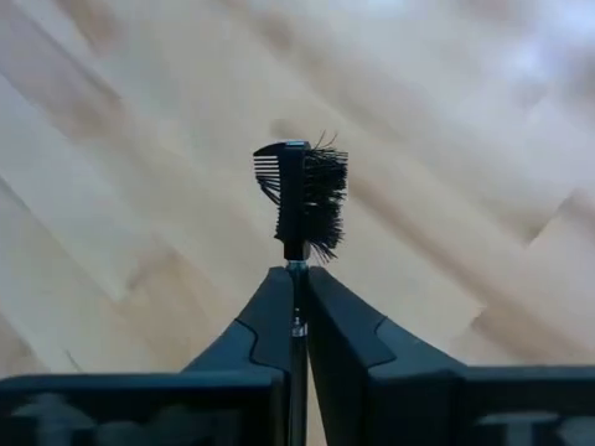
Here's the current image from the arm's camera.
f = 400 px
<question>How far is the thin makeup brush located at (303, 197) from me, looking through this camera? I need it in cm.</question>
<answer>Close to 10.6 centimetres.</answer>
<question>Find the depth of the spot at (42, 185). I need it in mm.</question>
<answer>I'd say 229 millimetres.</answer>
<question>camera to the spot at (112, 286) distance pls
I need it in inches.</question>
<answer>It's 8.3 inches away.</answer>
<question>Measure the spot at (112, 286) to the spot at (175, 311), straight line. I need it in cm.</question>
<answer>My estimate is 3.8 centimetres.</answer>
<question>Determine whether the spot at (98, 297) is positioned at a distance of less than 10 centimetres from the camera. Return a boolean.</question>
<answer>false</answer>
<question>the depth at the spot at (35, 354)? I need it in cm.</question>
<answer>Its depth is about 19.9 centimetres.</answer>
